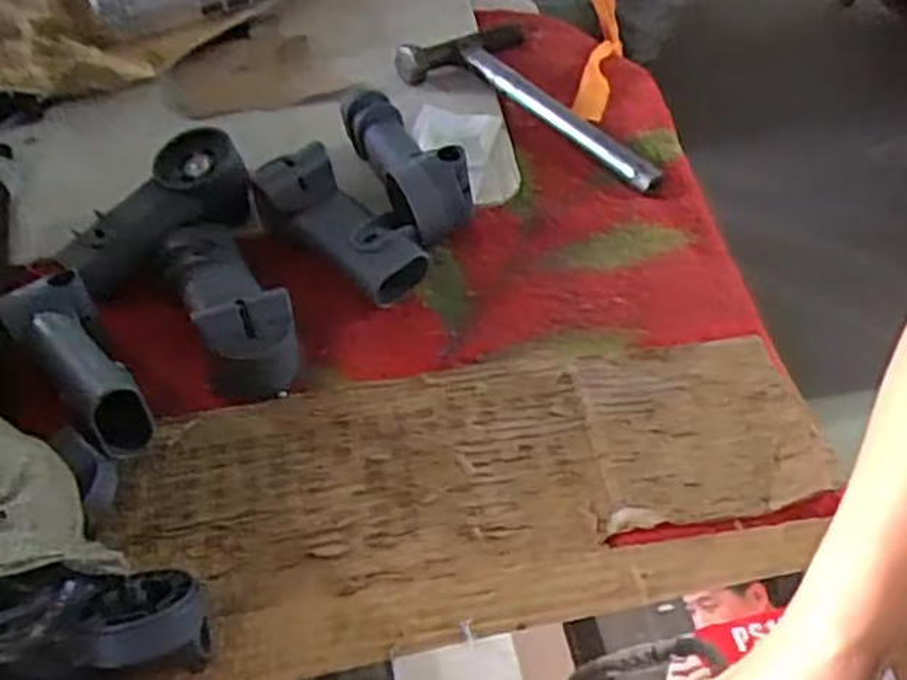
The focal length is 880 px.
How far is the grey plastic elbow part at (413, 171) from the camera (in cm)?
69.9
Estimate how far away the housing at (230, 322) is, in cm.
62.5
